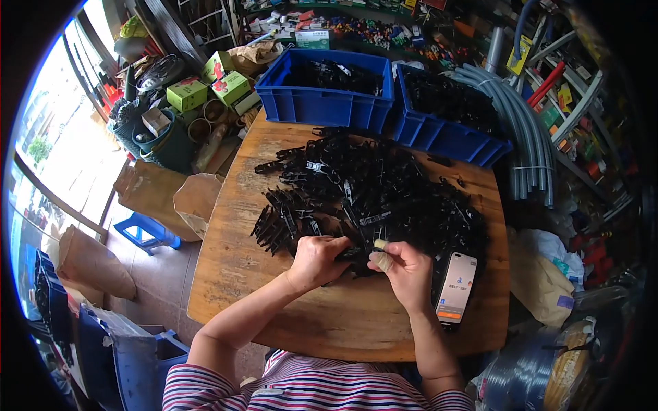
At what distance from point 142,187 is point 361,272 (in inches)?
38.50

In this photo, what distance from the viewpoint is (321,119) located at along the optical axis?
516mm

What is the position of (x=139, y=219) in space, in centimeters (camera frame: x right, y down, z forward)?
(-110.5, 3.2, 83.3)

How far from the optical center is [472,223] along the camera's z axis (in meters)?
0.400

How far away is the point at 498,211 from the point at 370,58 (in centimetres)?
58.9

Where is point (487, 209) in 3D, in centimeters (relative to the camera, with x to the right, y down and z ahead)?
(42.2, -1.1, 45.4)

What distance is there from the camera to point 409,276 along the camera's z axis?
0.259m

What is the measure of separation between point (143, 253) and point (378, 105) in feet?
5.607

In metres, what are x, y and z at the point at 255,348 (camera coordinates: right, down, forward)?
(-0.416, 0.734, 0.919)

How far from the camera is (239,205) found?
435 mm

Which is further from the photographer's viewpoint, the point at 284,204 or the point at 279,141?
the point at 279,141

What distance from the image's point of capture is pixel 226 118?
3.867 feet

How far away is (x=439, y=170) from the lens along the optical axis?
490 millimetres

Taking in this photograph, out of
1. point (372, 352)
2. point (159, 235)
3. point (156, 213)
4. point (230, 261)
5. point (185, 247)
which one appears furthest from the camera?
point (185, 247)

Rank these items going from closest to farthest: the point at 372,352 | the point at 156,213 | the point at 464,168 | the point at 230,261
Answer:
the point at 372,352 < the point at 230,261 < the point at 464,168 < the point at 156,213

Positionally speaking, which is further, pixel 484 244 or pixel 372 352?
pixel 484 244

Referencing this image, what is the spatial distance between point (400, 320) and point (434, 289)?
0.088m

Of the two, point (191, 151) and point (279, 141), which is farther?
point (191, 151)

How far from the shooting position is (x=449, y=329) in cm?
32.7

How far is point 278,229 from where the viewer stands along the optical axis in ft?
1.326

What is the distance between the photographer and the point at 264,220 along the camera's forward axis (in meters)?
0.414

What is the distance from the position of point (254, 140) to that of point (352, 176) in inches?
11.29

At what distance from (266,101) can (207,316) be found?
52.1 cm
